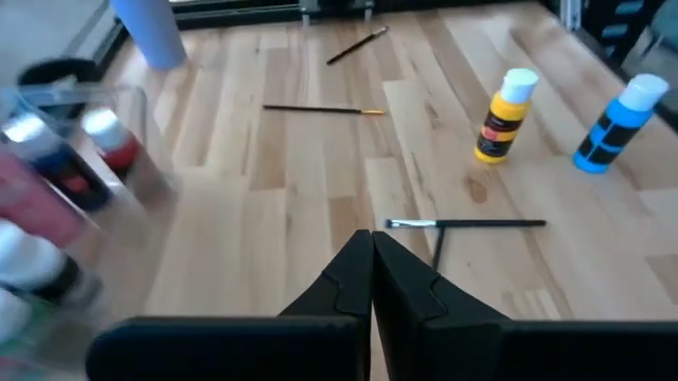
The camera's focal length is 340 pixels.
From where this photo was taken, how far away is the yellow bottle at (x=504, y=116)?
325 millimetres.
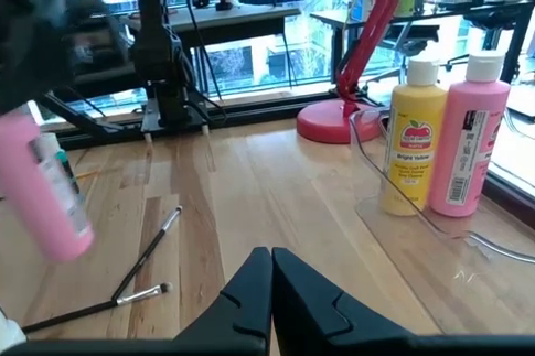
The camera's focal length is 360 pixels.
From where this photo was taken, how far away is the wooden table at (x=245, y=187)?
486 millimetres.
